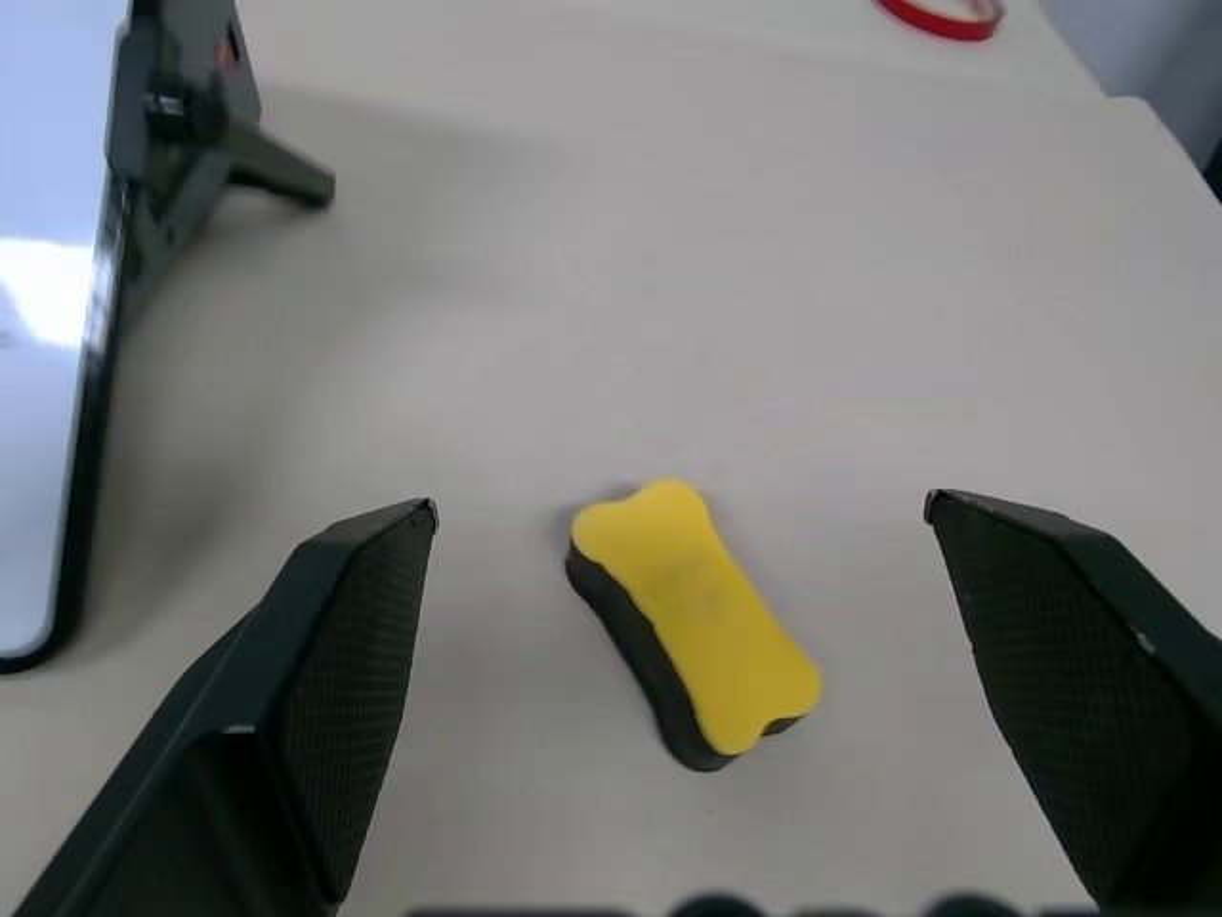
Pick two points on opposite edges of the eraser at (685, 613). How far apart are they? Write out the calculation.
Actual size ≈ 6.9 cm
Opposite edges: (616, 498), (759, 736)
Apparent size = sqrt((759 - 616)^2 + (736 - 498)^2) = 278 px
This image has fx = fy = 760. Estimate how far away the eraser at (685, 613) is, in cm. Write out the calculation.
Depth = focal length * actual size / apparent size = 760 * 6.9 / 278 = 18.9 cm
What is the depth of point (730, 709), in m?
0.171
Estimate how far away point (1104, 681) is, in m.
0.067
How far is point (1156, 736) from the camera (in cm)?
6.1
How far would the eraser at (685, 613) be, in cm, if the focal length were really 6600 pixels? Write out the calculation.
Depth = focal length * actual size / apparent size = 6600 * 6.9 / 278 = 163.8 cm
